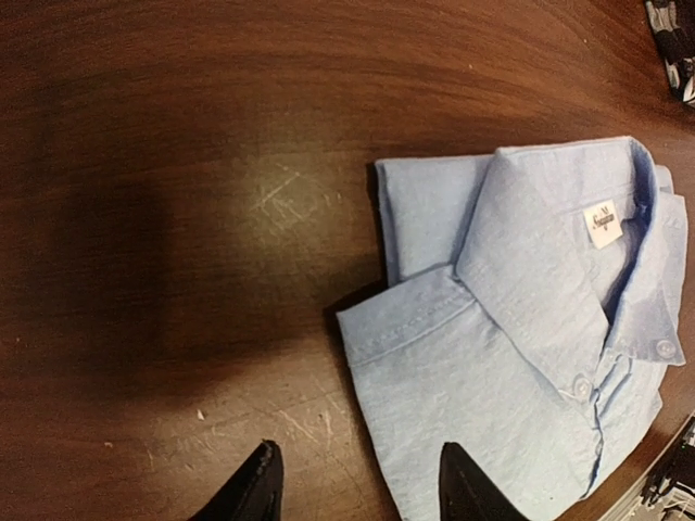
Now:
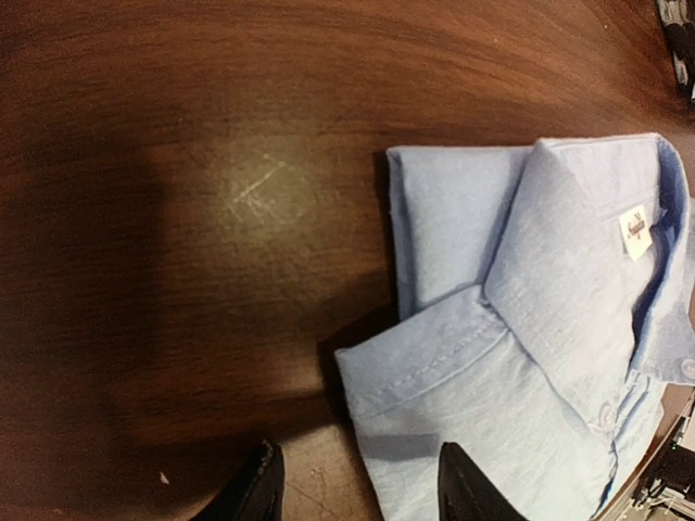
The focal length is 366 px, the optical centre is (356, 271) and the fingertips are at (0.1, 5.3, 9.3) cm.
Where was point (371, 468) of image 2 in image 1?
[366, 412]
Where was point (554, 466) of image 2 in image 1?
[531, 428]
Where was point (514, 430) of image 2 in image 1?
[484, 385]
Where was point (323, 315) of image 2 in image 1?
[328, 285]
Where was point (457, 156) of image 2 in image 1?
[429, 165]
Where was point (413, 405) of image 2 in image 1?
[396, 355]
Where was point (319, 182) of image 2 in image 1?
[325, 187]
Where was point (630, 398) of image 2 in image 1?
[611, 378]
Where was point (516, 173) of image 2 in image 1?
[481, 176]
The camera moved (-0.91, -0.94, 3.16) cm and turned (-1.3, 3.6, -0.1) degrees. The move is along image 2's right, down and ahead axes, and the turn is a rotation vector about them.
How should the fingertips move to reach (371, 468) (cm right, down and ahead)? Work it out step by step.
In image 1: (366, 412)
Lens distortion: too large to triangulate
Depth by eye ≈ 9.6 cm
Right of the camera ≈ 0.4 cm
Down from the camera ≈ 5.7 cm
Offset = (right, down, depth) - fingertips = (0.4, 5.7, 9.6) - (0.1, 5.3, 9.3) = (0.3, 0.4, 0.3) cm
Between the fingers? yes
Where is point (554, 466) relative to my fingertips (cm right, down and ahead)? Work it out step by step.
In image 1: (531, 428)
Lens distortion: too large to triangulate
Depth by eye ≈ 12.5 cm
Right of the camera ≈ 8.4 cm
Down from the camera ≈ 8.3 cm
Offset = (right, down, depth) - fingertips = (8.4, 8.3, 12.5) - (0.1, 5.3, 9.3) = (8.3, 3.0, 3.2) cm
Between the fingers? no
